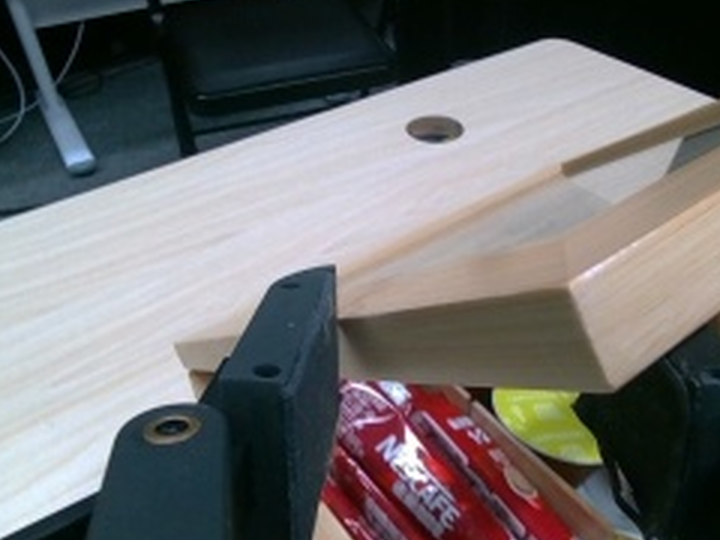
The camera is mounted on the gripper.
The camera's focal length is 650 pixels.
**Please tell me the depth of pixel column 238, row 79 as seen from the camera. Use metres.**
around 1.173 m

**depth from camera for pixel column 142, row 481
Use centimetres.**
around 6.3 cm

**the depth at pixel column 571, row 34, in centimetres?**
around 156.0 cm

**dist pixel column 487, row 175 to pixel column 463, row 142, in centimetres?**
around 5.5 cm

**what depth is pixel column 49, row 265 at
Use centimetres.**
around 44.1 cm

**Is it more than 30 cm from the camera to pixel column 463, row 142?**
yes

